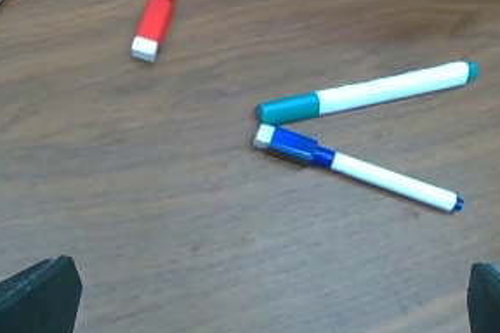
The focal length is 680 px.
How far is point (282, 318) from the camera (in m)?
0.32
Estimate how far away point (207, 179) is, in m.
0.33
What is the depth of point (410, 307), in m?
0.34
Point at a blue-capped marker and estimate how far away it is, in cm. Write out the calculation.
Position in the image: (283, 143)
Opposite edges: (255, 134), (462, 203)
Apparent span = sqrt((462 - 255)^2 + (203 - 134)^2) = 218 px
Real span: about 11.2 cm
Distance = focal length * real span / apparent span = 680 * 11.2 / 218 = 34.9 cm
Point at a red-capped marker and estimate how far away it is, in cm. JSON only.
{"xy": [160, 7], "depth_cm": 33.9}
